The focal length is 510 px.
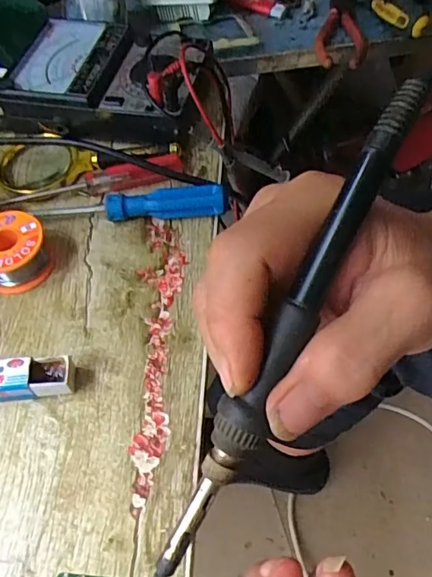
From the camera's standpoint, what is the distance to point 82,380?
0.325 m

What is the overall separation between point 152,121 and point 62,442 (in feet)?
0.845

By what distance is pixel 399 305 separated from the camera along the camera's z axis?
6.80 inches

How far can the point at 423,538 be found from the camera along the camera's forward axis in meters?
0.690

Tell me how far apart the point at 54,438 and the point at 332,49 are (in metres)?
0.465

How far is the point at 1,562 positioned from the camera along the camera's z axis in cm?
26.9

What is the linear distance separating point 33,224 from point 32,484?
176 mm

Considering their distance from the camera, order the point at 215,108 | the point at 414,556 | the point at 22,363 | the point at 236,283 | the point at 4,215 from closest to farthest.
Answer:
1. the point at 236,283
2. the point at 22,363
3. the point at 4,215
4. the point at 215,108
5. the point at 414,556

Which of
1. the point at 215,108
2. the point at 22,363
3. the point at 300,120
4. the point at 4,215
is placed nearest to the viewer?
the point at 22,363

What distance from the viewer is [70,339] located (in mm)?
342

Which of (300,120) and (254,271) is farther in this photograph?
(300,120)

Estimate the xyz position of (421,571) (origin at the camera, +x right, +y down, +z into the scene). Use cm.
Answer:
(26.9, 36.9, 66.7)

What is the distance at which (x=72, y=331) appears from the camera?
34.5 cm

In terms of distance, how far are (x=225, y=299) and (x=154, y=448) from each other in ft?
0.533

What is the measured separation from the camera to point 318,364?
0.556 ft

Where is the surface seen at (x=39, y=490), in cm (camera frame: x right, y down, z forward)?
(-10.1, 11.6, 28.8)

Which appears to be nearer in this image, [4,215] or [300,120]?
[4,215]

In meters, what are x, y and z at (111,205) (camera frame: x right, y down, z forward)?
(-0.079, -0.063, 0.385)

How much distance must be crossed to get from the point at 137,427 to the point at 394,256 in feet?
0.625

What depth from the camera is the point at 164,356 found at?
33.0 cm

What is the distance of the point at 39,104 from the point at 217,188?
0.172m

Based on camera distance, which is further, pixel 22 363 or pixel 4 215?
pixel 4 215

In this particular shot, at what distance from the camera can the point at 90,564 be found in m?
0.267
